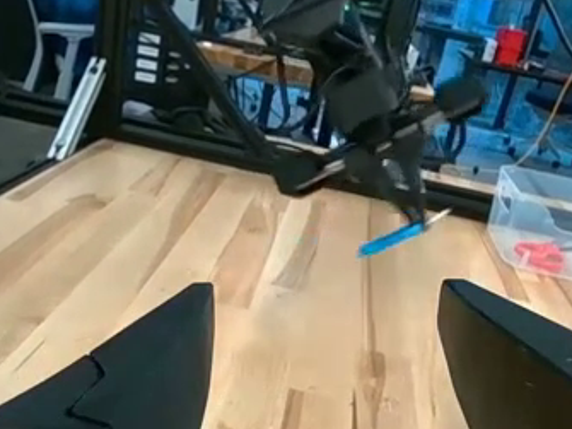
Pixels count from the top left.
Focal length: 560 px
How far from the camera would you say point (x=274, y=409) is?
I'd estimate 352 millimetres.
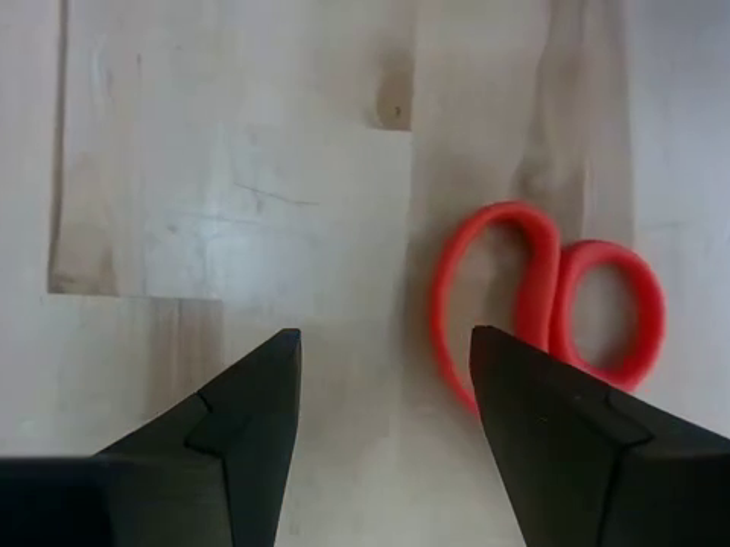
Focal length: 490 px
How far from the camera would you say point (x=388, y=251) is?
I'd estimate 127 millimetres.
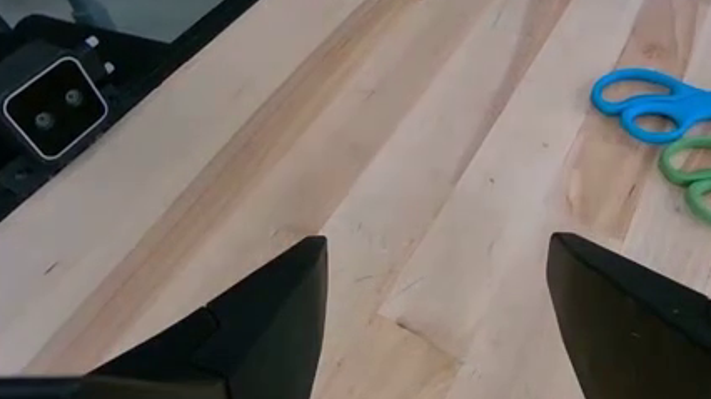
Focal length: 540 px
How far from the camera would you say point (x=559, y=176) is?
I'd estimate 283 millimetres.
